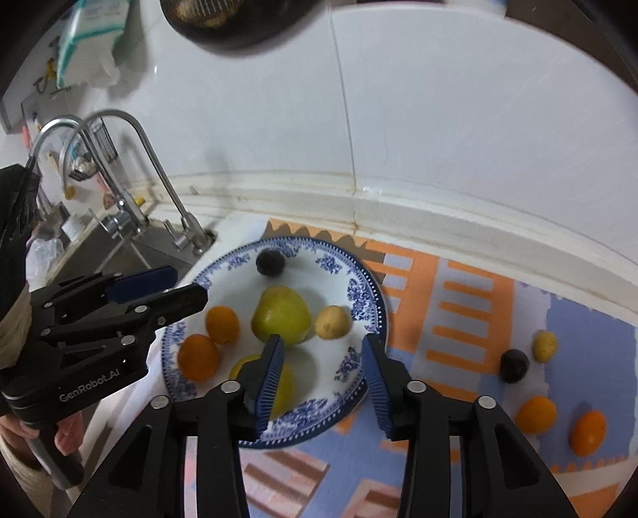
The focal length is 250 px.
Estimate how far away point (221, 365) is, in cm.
19.5
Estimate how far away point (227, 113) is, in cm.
25.2
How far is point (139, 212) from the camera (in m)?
0.437
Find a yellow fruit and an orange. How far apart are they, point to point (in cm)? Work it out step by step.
Yellow fruit: pixel (282, 312), depth ≈ 17.6 cm
Orange: pixel (198, 357), depth ≈ 17.4 cm
Offset in the image plane ≈ 8.3 cm
Depth offset = 17.6 - 17.4 = 0.2 cm
Straight-line distance = sqrt(offset in the image plane^2 + depth offset^2) = sqrt(8.3^2 + 0.2^2) = 8.3 cm
